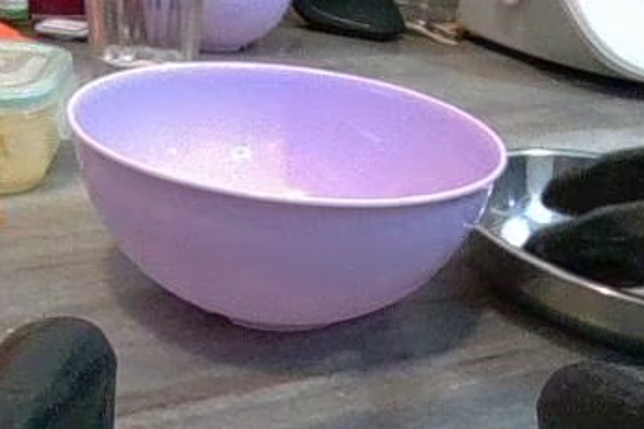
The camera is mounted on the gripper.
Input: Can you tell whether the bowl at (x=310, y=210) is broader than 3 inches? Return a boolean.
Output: True
